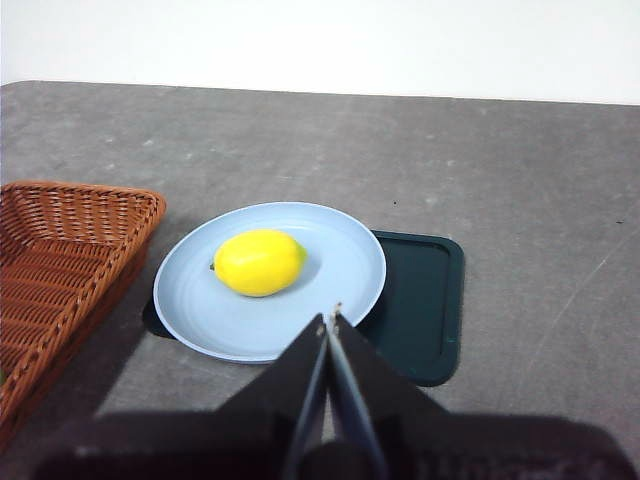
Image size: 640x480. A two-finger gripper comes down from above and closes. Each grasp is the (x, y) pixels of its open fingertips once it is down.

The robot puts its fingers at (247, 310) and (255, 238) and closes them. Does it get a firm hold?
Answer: Yes

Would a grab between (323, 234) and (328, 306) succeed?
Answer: No

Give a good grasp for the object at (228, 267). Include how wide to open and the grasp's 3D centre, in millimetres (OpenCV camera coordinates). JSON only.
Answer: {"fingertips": [[211, 276], [313, 257]], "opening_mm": 89, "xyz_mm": [-56, 25, 391]}

